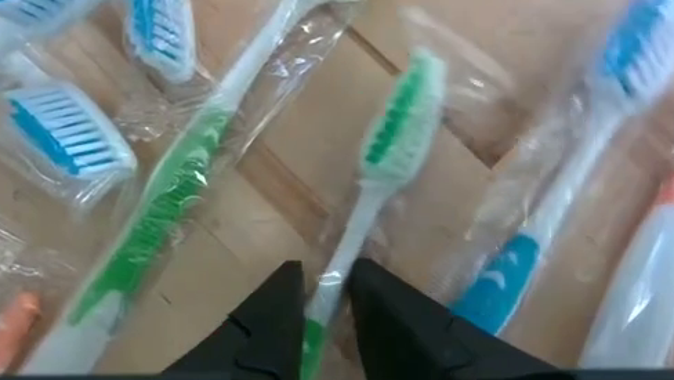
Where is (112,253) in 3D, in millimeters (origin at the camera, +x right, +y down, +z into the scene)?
(-54, 15, 103)

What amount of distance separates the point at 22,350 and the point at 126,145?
5.7cm

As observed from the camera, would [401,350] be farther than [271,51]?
No

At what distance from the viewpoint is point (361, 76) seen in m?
0.110

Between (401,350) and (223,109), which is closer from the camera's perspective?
(401,350)

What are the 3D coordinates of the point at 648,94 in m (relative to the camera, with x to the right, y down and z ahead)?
(0.071, -0.022, 0.110)

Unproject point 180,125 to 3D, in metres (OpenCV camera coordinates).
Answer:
(-0.039, -0.016, 0.108)

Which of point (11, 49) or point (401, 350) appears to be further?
point (11, 49)

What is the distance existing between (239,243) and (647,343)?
0.093m

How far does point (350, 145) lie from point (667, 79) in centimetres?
7.5

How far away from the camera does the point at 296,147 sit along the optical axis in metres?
0.109

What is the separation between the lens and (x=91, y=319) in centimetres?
10.1

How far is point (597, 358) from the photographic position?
10.4cm

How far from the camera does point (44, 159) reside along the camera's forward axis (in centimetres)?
10.4

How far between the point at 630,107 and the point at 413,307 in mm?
74

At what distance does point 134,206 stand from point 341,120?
2.15 inches

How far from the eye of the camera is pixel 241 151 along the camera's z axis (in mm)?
108

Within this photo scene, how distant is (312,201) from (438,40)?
4.9 cm

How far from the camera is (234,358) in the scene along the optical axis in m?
0.059

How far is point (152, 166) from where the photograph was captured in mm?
107

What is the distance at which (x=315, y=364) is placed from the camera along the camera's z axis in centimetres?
10.6
